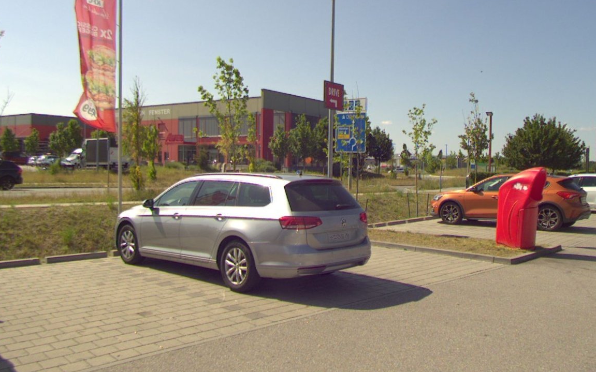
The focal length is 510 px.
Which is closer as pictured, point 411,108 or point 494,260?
point 494,260

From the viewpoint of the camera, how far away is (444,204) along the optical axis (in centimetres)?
1540

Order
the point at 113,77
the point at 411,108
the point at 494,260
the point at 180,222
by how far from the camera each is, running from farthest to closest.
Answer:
the point at 411,108
the point at 113,77
the point at 494,260
the point at 180,222

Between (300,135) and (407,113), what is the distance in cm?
4258

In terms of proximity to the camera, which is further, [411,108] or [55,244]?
[411,108]

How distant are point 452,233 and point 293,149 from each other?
55440mm

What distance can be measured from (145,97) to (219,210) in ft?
59.5

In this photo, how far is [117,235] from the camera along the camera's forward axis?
28.2 feet

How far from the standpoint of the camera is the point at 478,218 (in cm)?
1462

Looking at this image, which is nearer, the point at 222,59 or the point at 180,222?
the point at 180,222

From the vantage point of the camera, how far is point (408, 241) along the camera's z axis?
10.5 meters

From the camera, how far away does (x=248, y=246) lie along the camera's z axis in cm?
634

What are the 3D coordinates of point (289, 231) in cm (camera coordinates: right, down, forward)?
(-10, 51, 596)

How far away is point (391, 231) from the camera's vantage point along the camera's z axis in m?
12.1

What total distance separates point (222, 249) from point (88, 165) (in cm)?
5158

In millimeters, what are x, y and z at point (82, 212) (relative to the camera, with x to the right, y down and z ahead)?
(-6763, 800, 16217)

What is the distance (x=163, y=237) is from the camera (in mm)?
7680

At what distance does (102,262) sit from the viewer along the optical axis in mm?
8577

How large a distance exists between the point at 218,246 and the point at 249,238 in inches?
26.1

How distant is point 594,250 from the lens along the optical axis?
9.87 metres

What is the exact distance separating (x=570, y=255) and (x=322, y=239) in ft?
18.6

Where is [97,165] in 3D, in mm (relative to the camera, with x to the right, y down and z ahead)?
(-19409, -1889, 49769)

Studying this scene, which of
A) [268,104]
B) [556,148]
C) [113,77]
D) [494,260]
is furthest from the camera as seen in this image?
[268,104]
